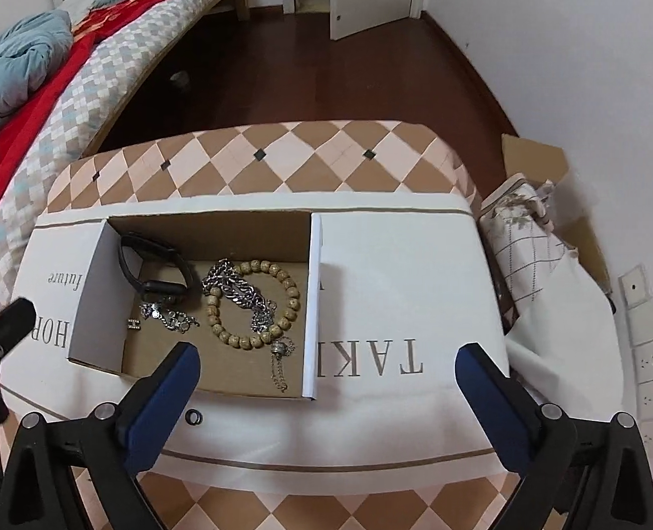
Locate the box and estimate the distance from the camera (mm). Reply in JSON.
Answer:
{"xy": [311, 302], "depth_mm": 176}

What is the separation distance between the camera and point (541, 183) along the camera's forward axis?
62.6cm

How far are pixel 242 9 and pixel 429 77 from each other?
1352 mm

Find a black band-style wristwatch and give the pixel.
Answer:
(154, 267)

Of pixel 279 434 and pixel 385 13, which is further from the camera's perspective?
pixel 385 13

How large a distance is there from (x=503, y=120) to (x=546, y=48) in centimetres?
39.0

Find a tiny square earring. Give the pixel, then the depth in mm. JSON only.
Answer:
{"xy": [133, 323], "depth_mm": 236}

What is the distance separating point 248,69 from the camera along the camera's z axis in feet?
3.936

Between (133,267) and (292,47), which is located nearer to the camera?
(133,267)

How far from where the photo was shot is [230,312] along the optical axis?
246 mm

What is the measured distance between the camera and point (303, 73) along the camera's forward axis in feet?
3.830

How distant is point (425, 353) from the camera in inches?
9.15

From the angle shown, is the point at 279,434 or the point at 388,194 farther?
the point at 388,194

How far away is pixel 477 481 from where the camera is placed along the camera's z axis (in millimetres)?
181

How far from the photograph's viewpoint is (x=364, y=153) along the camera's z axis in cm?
32.4

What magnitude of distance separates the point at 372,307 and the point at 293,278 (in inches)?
2.76

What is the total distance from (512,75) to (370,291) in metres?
1.156

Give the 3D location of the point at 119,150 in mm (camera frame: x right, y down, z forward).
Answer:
(-294, -160, 341)

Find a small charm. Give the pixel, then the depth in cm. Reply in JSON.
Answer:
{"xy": [281, 352], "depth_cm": 22.7}

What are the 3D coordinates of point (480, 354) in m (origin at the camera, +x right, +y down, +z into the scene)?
(0.053, 0.031, 0.094)

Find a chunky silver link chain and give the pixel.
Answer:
[236, 287]

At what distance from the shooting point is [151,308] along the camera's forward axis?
0.802ft
